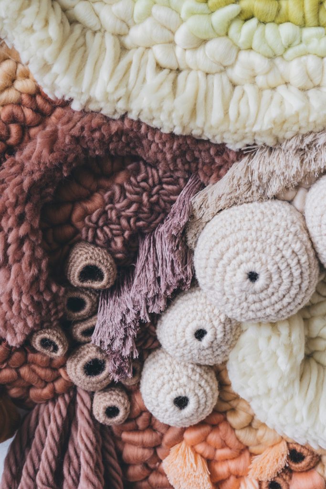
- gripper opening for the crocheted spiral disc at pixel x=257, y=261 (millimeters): 100
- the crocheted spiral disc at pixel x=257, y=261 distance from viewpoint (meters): 0.532
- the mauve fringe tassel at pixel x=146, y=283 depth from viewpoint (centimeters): 57.4
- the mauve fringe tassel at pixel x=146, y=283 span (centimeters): 17.5
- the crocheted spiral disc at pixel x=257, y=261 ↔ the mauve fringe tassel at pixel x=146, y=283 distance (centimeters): 9.9
